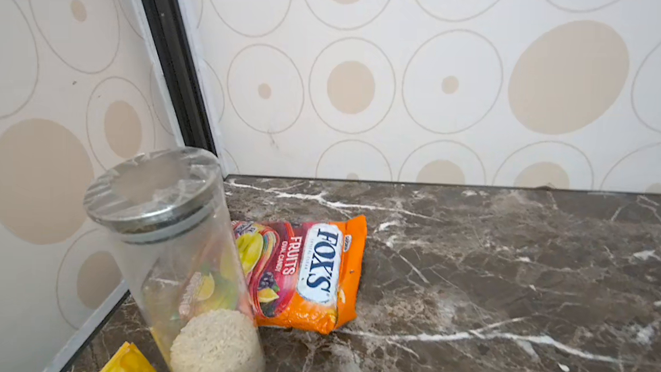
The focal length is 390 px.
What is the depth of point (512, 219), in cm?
38.5
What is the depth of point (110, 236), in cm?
18.9
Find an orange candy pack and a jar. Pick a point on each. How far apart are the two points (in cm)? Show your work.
Orange candy pack: at (301, 261), depth: about 32.8 cm
Jar: at (155, 199), depth: about 18.0 cm
Offset in the image plane: about 7.7 cm
Depth offset = 32.8 - 18.0 = 14.8 cm
Straight-line distance = sqrt(offset in the image plane^2 + depth offset^2) = sqrt(7.7^2 + 14.8^2) = 16.7 cm
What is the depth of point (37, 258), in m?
0.349
